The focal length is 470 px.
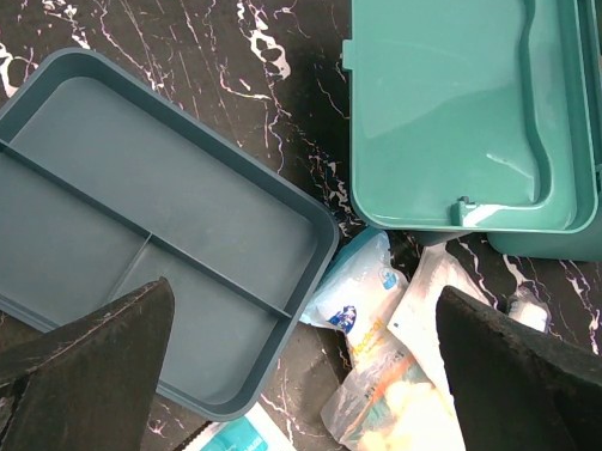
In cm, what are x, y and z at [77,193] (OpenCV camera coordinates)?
(-13.7, -2.0, 28.7)

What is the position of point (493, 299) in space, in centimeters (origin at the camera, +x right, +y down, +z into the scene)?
(16.4, 6.3, 39.5)

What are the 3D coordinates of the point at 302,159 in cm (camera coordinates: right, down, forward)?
(0.1, -5.0, 35.8)

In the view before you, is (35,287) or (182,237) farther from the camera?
(182,237)

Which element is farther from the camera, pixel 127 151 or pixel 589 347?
pixel 589 347

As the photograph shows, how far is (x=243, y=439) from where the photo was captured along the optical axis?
299 millimetres

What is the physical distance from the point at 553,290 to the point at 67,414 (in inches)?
17.01

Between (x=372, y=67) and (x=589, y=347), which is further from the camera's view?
(x=589, y=347)

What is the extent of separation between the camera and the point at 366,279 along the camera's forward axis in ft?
1.055

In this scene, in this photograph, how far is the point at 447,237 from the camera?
1.062 feet

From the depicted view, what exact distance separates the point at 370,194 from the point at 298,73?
0.456 ft

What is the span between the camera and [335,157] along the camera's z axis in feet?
1.209

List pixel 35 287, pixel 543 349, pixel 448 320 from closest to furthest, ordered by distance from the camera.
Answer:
pixel 543 349 < pixel 448 320 < pixel 35 287

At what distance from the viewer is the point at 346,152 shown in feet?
1.222

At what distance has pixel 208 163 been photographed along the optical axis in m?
0.330

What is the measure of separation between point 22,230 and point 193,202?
0.104m

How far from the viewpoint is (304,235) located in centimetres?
34.4

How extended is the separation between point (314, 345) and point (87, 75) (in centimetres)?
23.8

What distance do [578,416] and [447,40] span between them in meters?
0.307

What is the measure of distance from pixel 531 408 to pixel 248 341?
0.248m

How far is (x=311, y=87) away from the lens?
0.373 meters

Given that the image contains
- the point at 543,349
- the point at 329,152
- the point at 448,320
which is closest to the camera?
the point at 543,349

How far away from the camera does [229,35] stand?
0.357m
